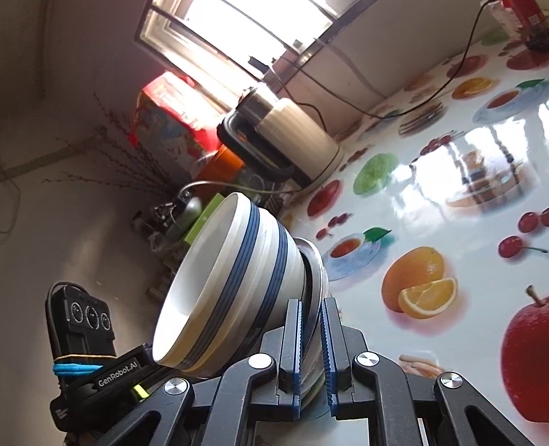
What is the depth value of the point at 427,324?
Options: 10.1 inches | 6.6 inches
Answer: 6.6 inches
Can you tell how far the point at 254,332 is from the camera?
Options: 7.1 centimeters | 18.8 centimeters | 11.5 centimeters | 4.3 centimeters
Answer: 11.5 centimeters
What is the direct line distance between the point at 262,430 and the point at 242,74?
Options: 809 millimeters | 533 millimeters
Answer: 809 millimeters
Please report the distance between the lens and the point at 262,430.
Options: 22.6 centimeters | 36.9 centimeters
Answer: 22.6 centimeters
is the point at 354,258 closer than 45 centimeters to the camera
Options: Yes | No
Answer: Yes
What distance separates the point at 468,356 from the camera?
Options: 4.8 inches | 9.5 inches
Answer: 4.8 inches
